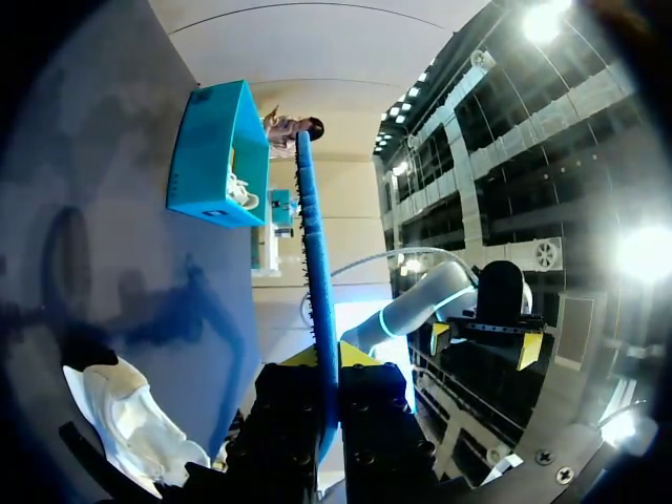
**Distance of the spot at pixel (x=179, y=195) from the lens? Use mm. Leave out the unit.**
342

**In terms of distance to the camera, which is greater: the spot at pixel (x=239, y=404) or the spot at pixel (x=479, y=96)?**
spot at pixel (x=479, y=96)

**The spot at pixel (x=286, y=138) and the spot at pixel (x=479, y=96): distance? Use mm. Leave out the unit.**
4071

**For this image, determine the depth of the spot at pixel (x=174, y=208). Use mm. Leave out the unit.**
357

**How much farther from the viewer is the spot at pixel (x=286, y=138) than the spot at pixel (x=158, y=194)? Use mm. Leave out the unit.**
1273

